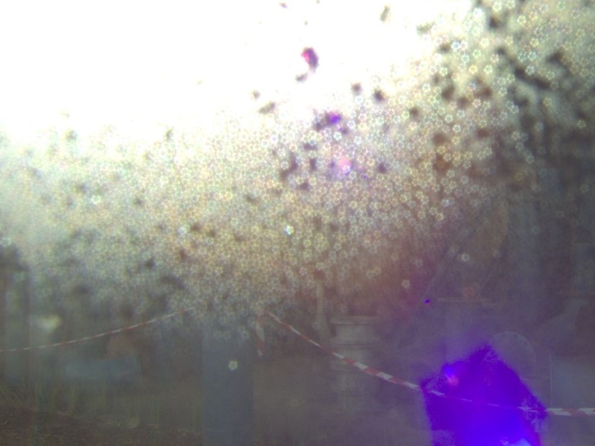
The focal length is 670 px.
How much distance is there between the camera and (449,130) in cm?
1751

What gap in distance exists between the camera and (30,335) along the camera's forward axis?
705 cm

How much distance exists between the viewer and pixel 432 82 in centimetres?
1351

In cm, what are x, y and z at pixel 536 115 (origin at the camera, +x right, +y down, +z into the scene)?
(556, -240, 1504)

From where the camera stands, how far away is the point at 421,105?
51.0 ft

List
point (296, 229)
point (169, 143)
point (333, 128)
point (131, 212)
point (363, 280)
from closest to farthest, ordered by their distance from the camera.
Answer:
point (363, 280) → point (131, 212) → point (333, 128) → point (296, 229) → point (169, 143)

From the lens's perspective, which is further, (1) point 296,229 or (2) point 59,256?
(1) point 296,229

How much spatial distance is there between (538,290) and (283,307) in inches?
146

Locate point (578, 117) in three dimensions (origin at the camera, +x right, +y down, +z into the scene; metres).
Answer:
(5.96, -2.15, 13.58)

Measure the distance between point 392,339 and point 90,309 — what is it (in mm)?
4362

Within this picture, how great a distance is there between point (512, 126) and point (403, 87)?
424cm

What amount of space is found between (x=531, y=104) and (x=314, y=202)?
339 inches

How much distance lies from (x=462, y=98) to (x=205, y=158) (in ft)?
37.8

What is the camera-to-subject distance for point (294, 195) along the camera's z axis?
22173 mm

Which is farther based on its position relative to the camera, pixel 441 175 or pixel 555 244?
pixel 441 175

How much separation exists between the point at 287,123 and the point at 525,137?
6.46 metres

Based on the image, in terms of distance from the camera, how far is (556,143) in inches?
686

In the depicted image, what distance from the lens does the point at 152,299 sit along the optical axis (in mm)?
7609

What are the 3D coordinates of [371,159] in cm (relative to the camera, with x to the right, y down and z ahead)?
(234, -189, 2061)

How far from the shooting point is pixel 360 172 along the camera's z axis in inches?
821

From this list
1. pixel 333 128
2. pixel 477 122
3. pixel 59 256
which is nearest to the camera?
pixel 59 256

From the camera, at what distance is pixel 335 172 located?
21.1m

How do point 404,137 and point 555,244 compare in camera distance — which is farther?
point 404,137
